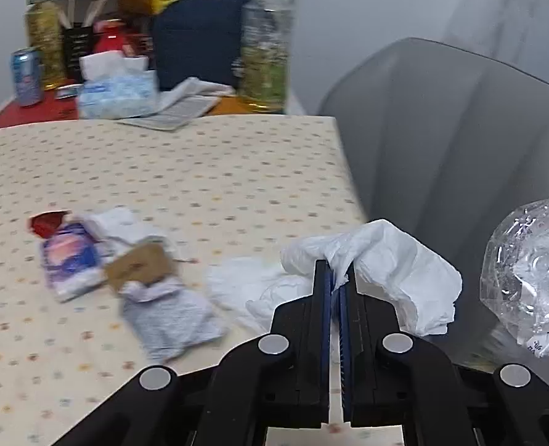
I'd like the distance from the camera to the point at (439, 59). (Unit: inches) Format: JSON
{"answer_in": 23}
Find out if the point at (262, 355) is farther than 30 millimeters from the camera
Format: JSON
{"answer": true}
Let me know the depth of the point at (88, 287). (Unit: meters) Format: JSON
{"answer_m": 0.31}
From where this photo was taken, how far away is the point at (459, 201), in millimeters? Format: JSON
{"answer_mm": 577}
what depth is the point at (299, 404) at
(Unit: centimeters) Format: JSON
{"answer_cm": 7}
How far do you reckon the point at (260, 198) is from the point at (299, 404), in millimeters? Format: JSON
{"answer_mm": 377}
